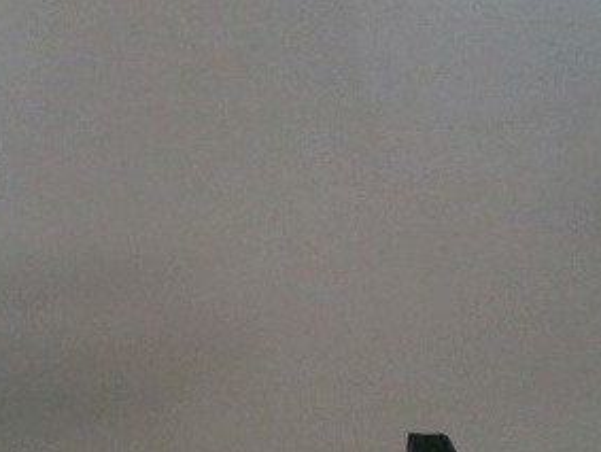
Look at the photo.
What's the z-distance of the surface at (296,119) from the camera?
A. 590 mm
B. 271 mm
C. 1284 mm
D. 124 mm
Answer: A
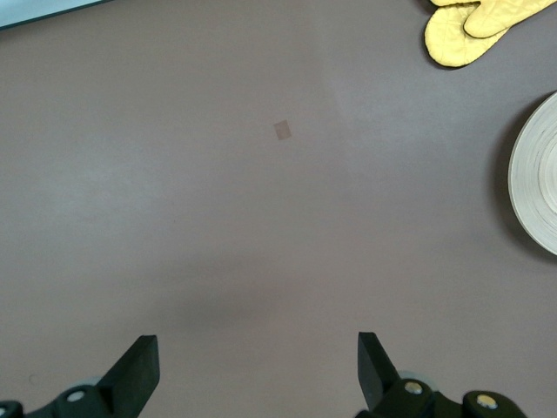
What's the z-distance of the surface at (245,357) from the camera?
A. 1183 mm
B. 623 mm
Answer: B
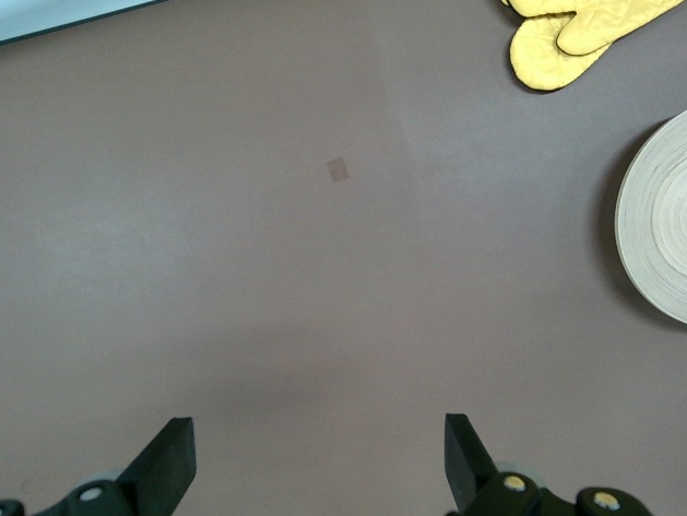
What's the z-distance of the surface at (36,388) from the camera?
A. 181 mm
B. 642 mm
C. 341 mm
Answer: B
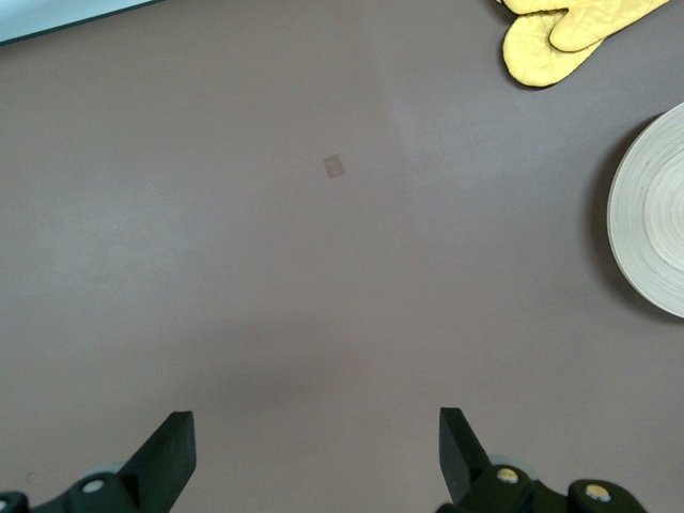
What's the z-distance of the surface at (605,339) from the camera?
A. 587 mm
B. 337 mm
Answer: A
